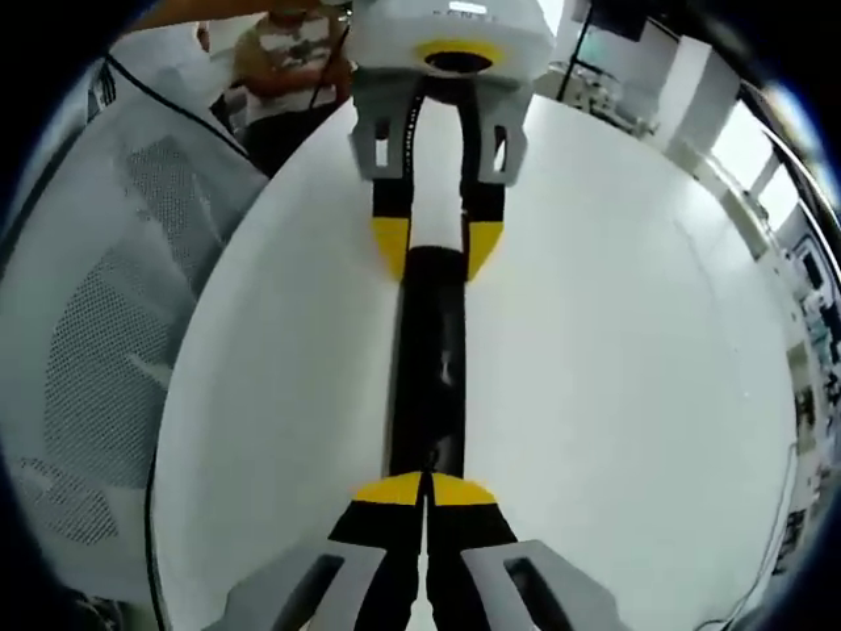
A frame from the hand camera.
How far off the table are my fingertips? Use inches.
0.6 inches
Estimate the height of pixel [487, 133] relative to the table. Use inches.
3.8 inches
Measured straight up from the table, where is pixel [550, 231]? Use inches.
0.0 inches
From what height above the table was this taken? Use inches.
6.1 inches
